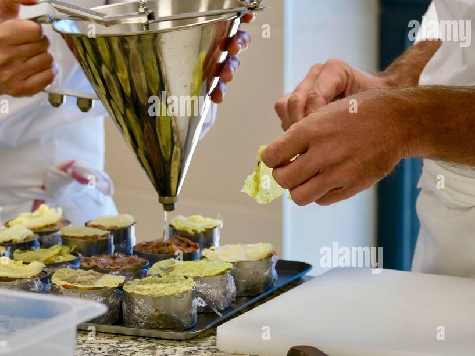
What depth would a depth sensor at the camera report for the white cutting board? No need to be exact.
118 centimeters.

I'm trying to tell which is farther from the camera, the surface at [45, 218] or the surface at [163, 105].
The surface at [45, 218].

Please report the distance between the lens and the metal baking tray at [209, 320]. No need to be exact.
118 centimeters.

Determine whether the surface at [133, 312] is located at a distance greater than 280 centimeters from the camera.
No.

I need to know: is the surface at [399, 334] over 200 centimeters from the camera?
No.

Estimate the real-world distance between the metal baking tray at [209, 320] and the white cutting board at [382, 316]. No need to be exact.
16 centimeters.

